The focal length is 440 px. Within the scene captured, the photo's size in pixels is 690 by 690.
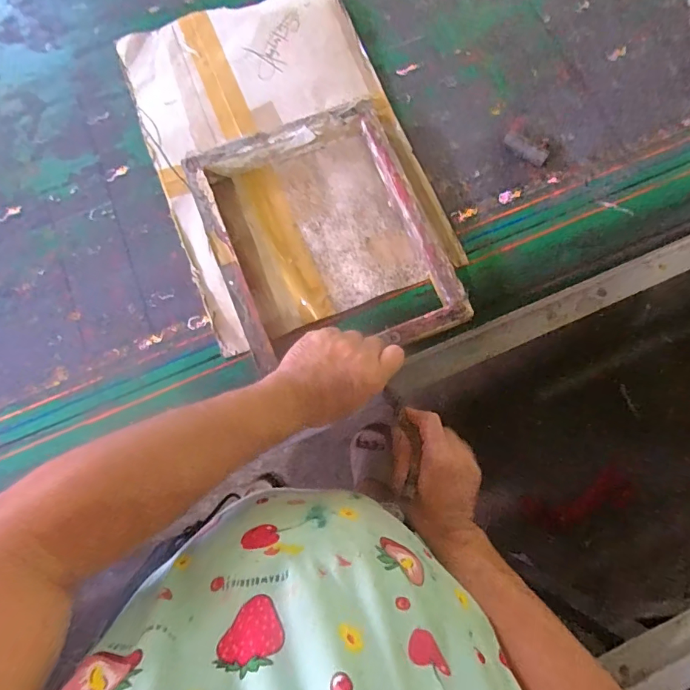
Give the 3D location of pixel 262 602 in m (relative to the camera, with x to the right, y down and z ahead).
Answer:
(-0.056, 0.175, 0.299)

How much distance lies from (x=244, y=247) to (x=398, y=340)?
0.243m

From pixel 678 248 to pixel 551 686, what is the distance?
560 millimetres

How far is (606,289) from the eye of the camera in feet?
1.946

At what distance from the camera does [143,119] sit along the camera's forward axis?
64.3 centimetres

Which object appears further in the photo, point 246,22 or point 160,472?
point 246,22

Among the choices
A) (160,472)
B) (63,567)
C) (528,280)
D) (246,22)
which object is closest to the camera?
(63,567)

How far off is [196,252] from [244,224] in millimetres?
75

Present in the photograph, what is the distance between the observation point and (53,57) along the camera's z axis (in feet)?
2.253

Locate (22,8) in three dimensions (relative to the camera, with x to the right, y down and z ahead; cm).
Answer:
(-52.1, -54.2, 71.0)

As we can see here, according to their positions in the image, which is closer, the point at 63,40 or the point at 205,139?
the point at 205,139

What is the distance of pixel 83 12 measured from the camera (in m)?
0.699

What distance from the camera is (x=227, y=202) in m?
0.605

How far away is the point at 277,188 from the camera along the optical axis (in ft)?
2.009

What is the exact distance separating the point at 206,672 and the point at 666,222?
29.30 inches

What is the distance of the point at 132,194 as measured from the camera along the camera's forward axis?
0.622 metres

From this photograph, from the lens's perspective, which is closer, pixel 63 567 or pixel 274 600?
pixel 63 567

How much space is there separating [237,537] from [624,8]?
0.950m

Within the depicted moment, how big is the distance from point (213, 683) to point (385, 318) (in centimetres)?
42.1

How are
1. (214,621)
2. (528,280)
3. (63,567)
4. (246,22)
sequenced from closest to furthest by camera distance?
(63,567)
(214,621)
(528,280)
(246,22)

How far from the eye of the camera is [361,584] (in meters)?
0.312

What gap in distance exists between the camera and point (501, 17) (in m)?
0.707

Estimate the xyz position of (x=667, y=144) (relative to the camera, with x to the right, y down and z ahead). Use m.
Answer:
(0.472, -0.294, 0.644)
